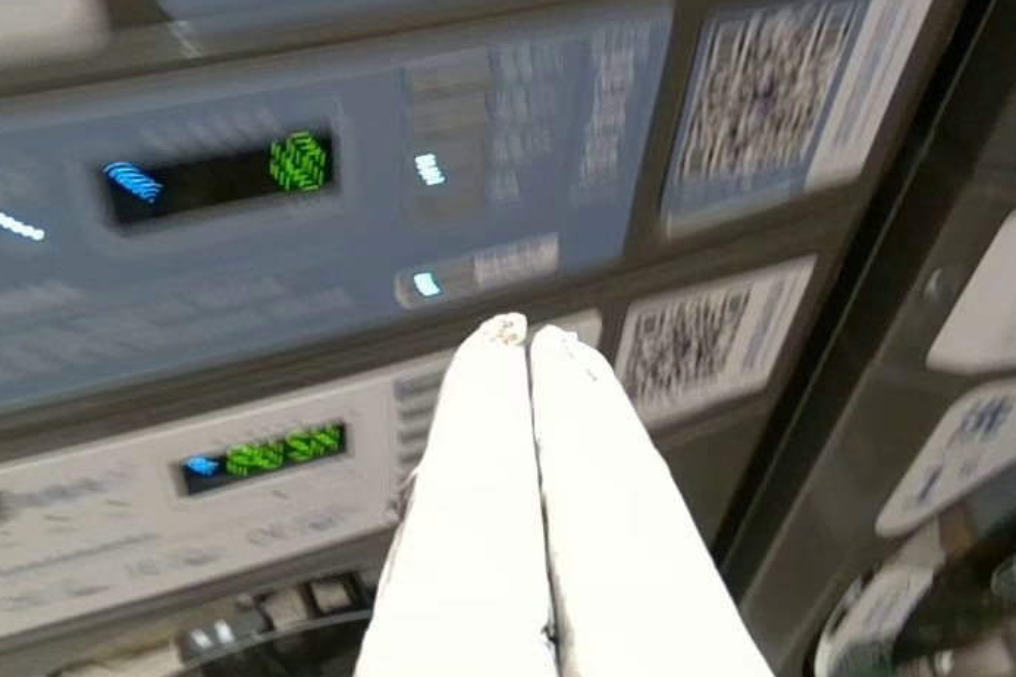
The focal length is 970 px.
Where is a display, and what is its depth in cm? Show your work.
Position in the image: (284, 168)
Opposite edges: (106, 197), (334, 160)
Size in the image = sqrt((334 - 106)^2 + (197 - 160)^2) = 231 px
Real size ≈ 6.5 cm
Depth = focal length * real size / size in the image = 970 * 6.5 / 231 = 27.3 cm
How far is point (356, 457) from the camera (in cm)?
39.4
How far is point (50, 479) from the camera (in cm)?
33.5
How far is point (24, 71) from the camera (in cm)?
23.2
